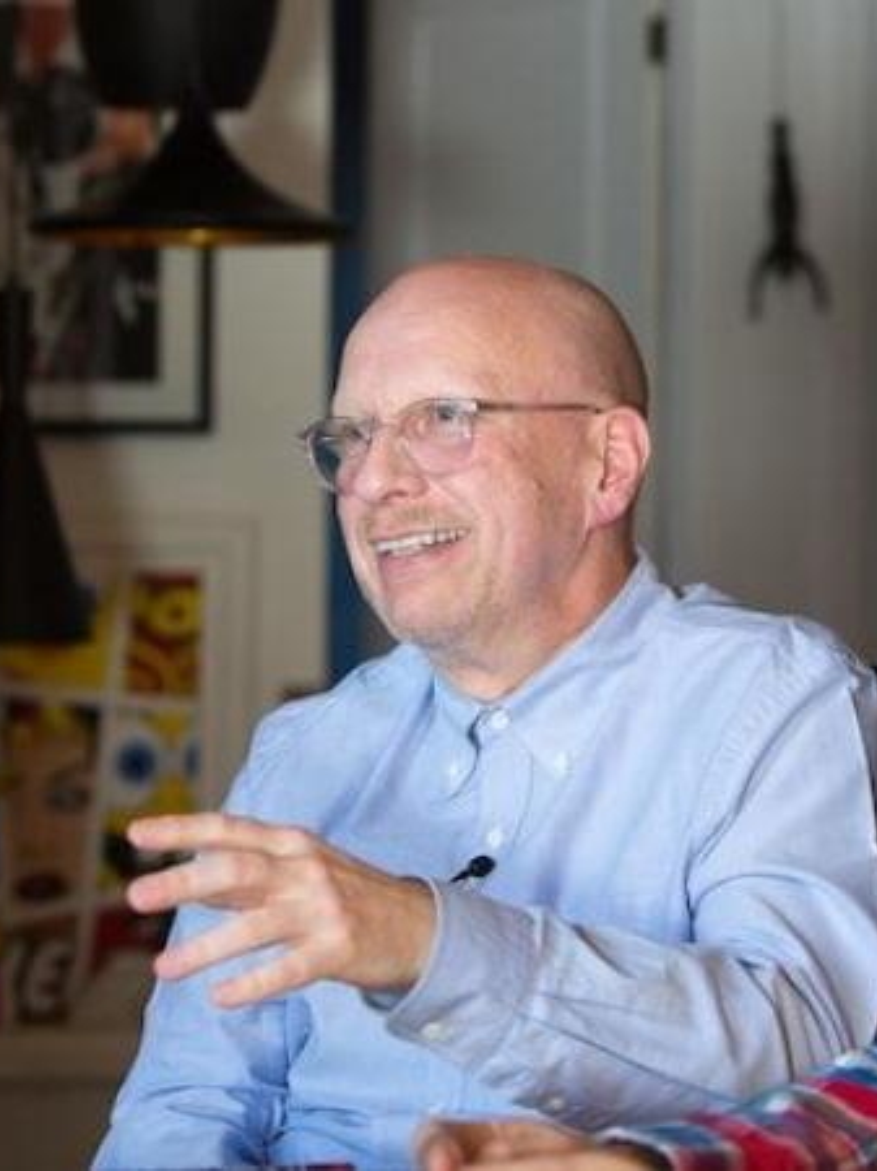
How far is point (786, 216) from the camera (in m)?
5.121
